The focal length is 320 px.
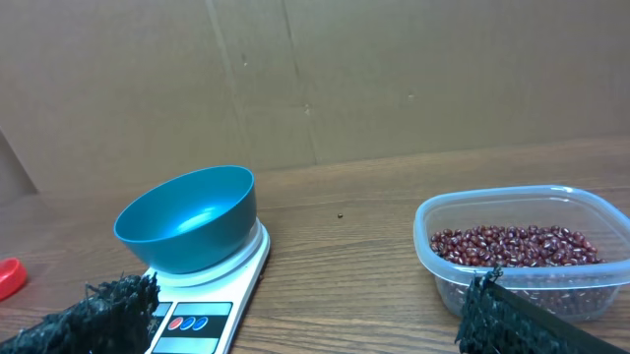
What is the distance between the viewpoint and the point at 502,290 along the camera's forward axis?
0.270 feet

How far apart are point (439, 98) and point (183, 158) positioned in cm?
54.6

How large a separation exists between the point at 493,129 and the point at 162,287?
564 millimetres

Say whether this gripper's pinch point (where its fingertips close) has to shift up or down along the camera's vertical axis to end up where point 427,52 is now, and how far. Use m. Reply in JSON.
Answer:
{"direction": "up", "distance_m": 0.238}

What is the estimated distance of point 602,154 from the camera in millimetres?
465

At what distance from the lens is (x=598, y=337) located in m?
0.241

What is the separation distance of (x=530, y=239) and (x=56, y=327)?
341mm

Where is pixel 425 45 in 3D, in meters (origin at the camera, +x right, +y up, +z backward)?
(0.186, 0.213, -0.521)

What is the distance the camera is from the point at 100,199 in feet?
2.447

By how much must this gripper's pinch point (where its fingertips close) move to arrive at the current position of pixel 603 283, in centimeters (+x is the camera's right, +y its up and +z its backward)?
(19.5, -3.7, -11.7)

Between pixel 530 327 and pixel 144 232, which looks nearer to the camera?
pixel 530 327

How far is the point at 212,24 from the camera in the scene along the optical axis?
1.894 ft

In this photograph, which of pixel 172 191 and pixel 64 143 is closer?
pixel 172 191

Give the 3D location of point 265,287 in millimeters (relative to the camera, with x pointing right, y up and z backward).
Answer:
(-54, -129, -367)

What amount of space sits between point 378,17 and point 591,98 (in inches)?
14.26

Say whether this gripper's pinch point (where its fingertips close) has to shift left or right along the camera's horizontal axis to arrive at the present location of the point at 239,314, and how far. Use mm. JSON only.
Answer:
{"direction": "left", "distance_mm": 73}

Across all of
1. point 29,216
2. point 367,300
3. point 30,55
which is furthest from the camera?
point 29,216

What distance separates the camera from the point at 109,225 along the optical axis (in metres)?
0.603

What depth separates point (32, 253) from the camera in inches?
22.43

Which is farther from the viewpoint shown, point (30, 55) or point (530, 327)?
point (30, 55)

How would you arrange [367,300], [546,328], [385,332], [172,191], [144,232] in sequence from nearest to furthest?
[546,328]
[385,332]
[367,300]
[144,232]
[172,191]

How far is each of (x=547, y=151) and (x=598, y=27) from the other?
188 millimetres

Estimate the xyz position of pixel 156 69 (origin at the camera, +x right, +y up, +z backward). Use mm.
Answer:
(-315, 214, -639)

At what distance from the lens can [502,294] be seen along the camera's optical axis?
0.264ft

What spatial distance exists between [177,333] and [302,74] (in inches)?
17.77

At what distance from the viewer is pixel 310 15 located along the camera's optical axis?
0.538 m

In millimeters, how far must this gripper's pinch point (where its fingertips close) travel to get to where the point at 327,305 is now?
252
